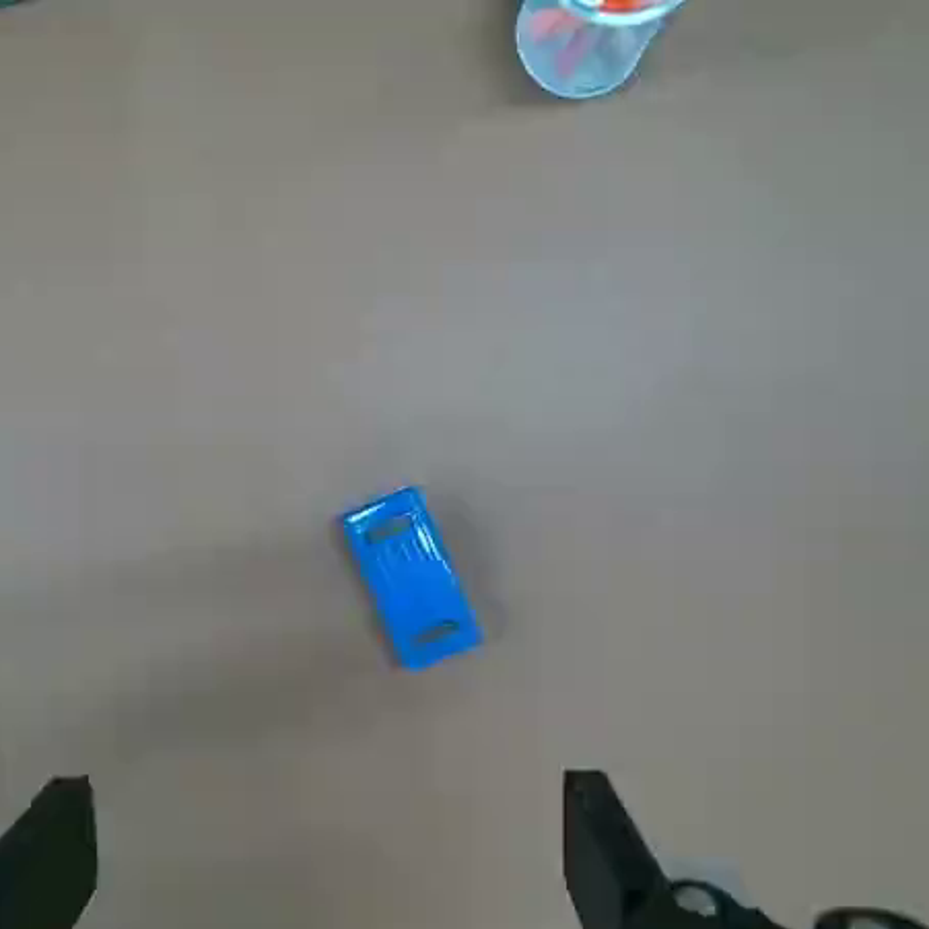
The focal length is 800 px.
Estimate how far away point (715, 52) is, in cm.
49.5
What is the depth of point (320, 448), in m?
0.524
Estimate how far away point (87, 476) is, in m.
0.535
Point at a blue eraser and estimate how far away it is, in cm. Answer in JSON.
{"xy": [398, 546], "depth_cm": 49.1}
